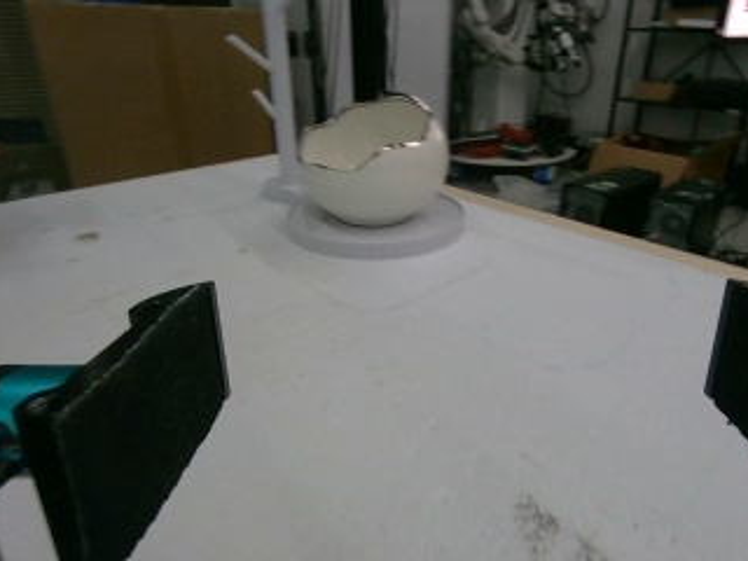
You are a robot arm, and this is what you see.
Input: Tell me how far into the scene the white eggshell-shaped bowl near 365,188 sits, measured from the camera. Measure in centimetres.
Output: Depth: 40.8 centimetres.
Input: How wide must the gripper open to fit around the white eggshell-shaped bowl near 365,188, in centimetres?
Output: Close to 12.5 centimetres.
